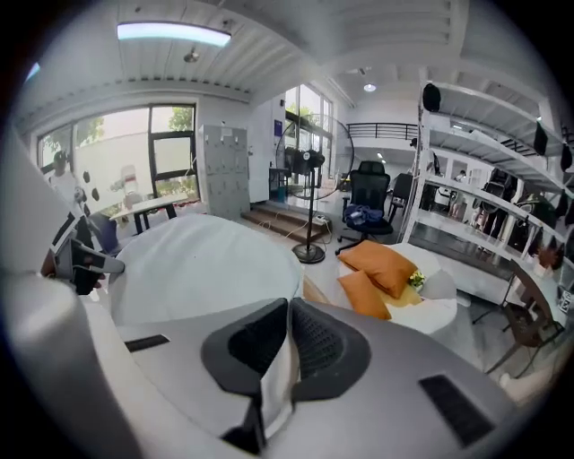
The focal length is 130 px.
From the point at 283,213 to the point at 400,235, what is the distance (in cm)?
207.1

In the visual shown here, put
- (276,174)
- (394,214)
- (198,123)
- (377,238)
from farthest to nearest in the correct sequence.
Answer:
(276,174), (198,123), (377,238), (394,214)

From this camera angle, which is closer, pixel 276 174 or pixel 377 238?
pixel 377 238

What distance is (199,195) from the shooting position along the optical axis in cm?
294.8

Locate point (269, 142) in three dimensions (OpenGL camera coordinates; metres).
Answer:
(-0.697, 2.535, -3.575)

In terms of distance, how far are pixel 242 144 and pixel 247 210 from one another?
152.7 cm

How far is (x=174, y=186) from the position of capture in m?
2.456

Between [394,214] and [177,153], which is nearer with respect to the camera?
[394,214]

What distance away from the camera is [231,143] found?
2422mm

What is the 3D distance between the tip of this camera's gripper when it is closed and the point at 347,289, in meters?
0.910

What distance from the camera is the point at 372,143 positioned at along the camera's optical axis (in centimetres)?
646.8

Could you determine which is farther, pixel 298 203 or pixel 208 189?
pixel 298 203

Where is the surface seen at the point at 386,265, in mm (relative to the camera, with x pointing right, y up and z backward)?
(714, -280, -917)

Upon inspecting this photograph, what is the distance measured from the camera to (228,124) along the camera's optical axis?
256.4 centimetres

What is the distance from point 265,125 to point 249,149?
4.021 feet

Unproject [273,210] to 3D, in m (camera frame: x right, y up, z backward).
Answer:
(-0.424, 0.423, -2.959)

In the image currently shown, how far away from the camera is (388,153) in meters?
6.629

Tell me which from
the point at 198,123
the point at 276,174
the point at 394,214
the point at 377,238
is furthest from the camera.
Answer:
the point at 276,174

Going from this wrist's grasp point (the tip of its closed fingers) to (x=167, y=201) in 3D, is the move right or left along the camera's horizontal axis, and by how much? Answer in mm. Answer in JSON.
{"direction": "left", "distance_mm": 1149}

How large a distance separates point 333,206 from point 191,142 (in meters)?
3.544

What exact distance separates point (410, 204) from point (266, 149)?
370.8 centimetres

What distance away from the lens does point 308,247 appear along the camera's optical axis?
68.47 inches

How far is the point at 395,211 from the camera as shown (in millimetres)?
1427

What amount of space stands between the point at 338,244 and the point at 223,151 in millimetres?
2780

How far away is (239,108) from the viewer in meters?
2.558

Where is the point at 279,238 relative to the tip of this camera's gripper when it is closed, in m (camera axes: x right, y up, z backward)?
(-0.216, -0.099, -2.058)

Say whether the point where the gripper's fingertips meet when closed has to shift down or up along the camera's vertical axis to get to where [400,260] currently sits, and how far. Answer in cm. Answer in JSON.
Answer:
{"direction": "down", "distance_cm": 20.1}
